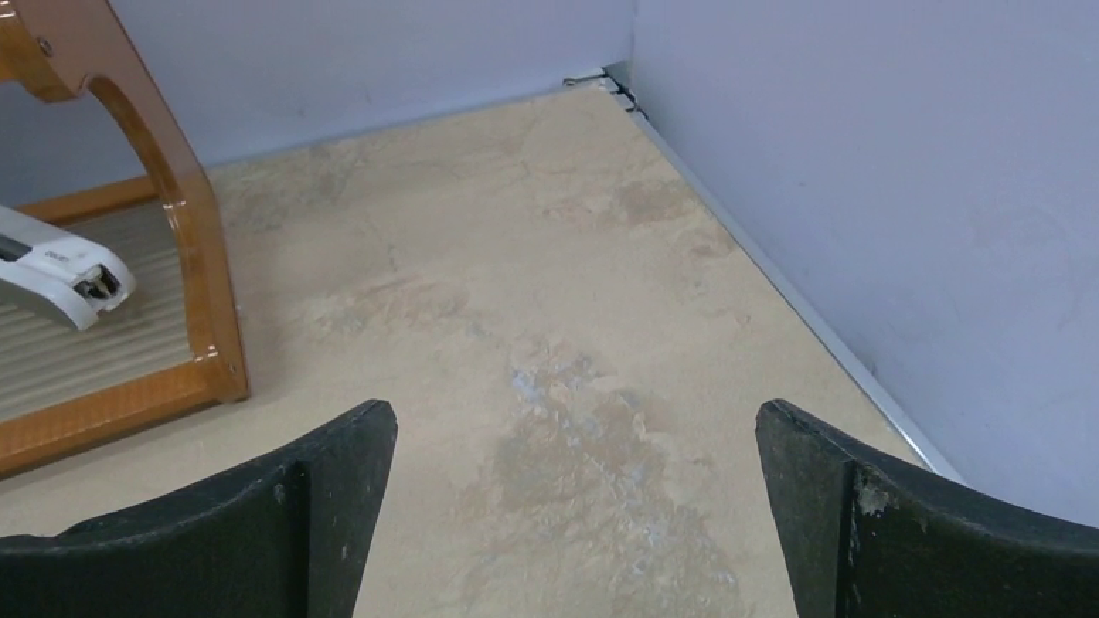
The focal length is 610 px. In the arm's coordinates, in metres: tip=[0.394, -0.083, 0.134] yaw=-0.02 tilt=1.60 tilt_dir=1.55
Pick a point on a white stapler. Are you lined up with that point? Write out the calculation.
White stapler: pixel (41, 268)
Where the gripper would land if lowered vertically: (585, 590)
Error right in the picture ≈ -0.260 m
Error up in the picture ≈ 0.135 m
Picture right, in the arm's axes = (cos(yaw), sin(yaw)) = (cos(-0.02), sin(-0.02)) = (1.000, -0.020)
Picture up, in the arm's axes = (-sin(yaw), cos(yaw)) = (0.020, 1.000)
Move = error right * picture right + error up * picture up = -0.260 * (1.000, -0.020) + 0.135 * (0.020, 1.000) = (-0.257, 0.140) m
New position = tip + move = (0.394, -0.083) + (-0.257, 0.140) = (0.137, 0.057) m
Length of the move = sqrt((-0.257)^2 + 0.140^2) = 0.293 m
Lined up (within 0.02 m)? 0.293 >= 0.02, so no
